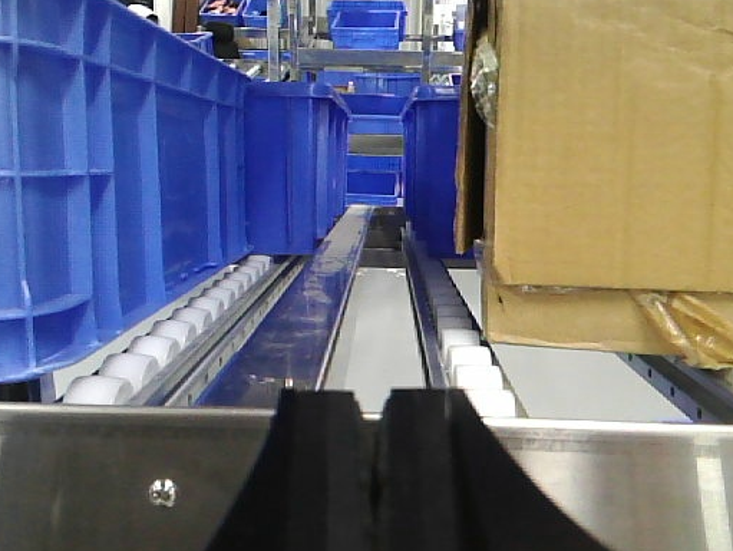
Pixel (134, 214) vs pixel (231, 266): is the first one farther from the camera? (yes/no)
no
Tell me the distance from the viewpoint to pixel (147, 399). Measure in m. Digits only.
0.31
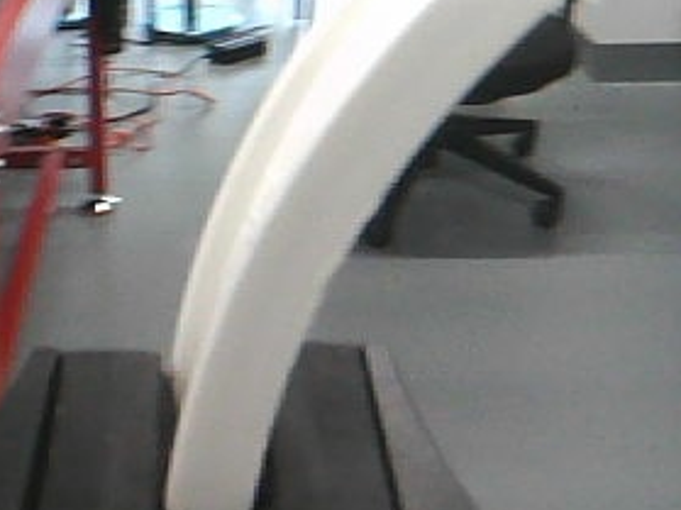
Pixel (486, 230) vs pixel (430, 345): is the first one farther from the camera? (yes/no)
yes
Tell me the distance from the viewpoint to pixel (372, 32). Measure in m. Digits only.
0.08
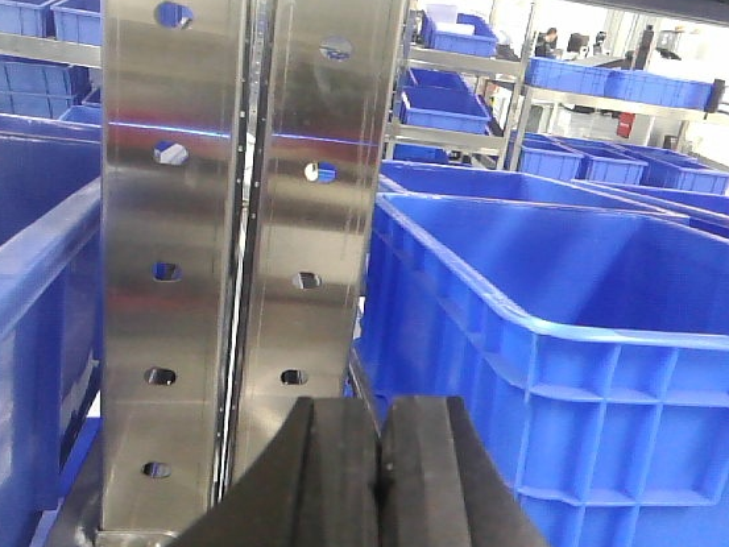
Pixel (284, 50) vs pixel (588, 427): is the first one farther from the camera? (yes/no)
no
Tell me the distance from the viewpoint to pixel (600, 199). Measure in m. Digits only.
0.85
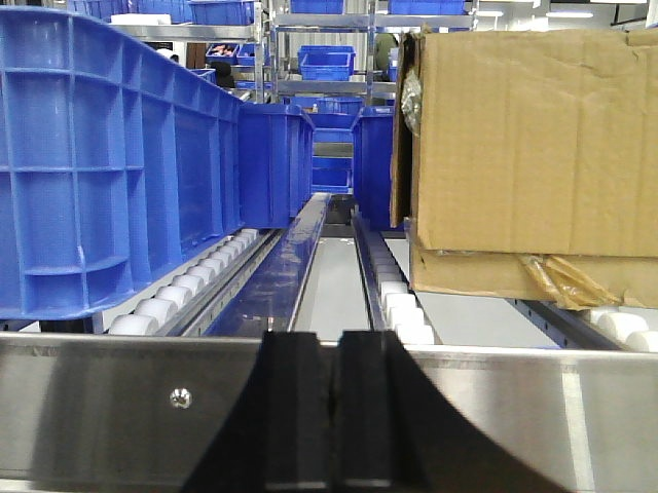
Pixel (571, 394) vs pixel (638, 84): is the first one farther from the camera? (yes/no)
no
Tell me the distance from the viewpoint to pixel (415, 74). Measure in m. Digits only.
0.39
